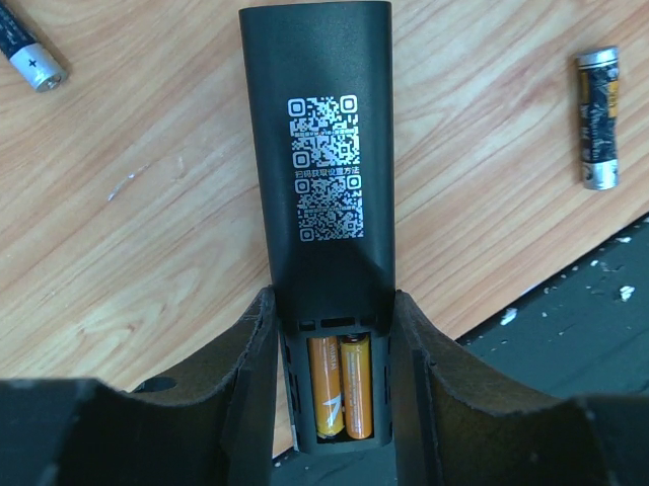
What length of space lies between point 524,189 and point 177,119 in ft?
0.37

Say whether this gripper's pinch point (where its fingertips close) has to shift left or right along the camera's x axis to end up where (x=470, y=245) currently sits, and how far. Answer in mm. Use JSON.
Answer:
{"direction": "right", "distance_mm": 46}

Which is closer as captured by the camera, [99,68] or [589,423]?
[589,423]

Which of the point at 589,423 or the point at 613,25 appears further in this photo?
the point at 613,25

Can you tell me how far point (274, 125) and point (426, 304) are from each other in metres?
0.09

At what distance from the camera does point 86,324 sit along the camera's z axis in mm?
160

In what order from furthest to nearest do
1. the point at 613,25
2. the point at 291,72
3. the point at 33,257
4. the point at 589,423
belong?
1. the point at 33,257
2. the point at 613,25
3. the point at 291,72
4. the point at 589,423

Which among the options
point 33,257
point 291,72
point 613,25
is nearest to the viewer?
point 291,72

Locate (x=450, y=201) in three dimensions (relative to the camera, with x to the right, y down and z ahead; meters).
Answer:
(0.042, -0.014, 0.145)

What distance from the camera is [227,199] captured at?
144mm

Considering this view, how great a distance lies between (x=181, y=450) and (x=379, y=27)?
96 millimetres

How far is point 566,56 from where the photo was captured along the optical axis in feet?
0.42

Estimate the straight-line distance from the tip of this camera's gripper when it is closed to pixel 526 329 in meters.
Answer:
0.07

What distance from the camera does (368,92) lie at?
10.8 cm

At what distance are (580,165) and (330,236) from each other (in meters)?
0.09

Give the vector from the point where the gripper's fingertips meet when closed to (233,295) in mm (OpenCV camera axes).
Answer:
(-36, 0, 7)

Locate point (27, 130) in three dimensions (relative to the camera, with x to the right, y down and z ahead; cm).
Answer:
(-9.0, -3.4, 13.6)

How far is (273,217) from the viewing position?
123 millimetres

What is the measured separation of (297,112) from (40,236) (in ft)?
0.33

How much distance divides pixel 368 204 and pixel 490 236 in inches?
2.14

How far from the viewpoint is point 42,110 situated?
13.4 cm

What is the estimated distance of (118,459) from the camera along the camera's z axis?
40 millimetres

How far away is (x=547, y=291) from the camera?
155 millimetres

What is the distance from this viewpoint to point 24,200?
0.14 meters

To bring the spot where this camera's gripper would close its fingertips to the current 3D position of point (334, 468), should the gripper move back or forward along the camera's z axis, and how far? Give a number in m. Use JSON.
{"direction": "forward", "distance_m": 0.033}

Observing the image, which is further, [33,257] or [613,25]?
[33,257]

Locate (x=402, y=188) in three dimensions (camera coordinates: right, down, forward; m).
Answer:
(0.026, -0.018, 0.143)
